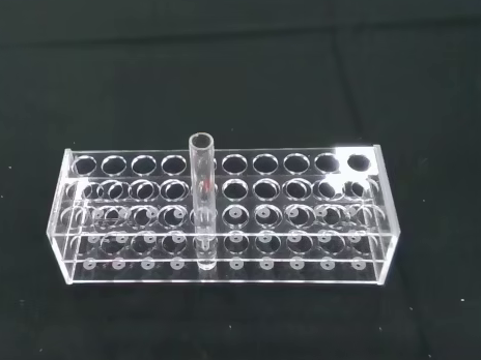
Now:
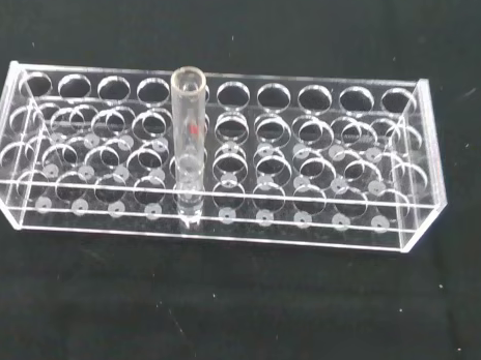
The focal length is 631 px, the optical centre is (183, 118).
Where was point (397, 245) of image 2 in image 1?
[374, 278]
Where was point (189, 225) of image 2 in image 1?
[206, 271]
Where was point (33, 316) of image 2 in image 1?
[86, 349]
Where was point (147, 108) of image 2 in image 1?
[170, 176]
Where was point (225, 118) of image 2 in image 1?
[229, 181]
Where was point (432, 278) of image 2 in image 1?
[404, 306]
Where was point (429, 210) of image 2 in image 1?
[389, 238]
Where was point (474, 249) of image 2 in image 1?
[436, 280]
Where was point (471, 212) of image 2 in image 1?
[431, 252]
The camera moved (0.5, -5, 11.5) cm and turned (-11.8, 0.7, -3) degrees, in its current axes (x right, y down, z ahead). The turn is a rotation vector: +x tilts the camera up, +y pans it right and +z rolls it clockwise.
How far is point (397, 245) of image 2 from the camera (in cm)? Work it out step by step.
Match in image 1: (374, 278)
Lens distortion: small
Without the rotation = (374, 278) rotated by (11.8, -0.7, 3) degrees = (355, 154)
Shift in y = 154 - 245 = -91 px
Pixels from centre = 154 - 118 = 36 px
Depth = (focal length * move down - pixels from centre * move ahead) / shift = (631 * (-5) - 36 * 11.5) / (-91) = (-3155 - 414) / (-91) = -3569 / (-91) = 39.2 cm
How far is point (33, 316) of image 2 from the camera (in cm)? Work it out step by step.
Match in image 1: (86, 349)
Lens distortion: small
Without the rotation = (86, 349) rotated by (11.8, -0.7, 3) degrees = (75, 205)
Shift in y = 205 - 316 = -111 px
Pixels from centre = 205 - 118 = 87 px
Depth = (focal length * move down - pixels from centre * move ahead) / shift = (631 * (-5) - 87 * 11.5) / (-111) = (-3155 - 1000.5) / (-111) = -4155.5 / (-111) = 37.4 cm
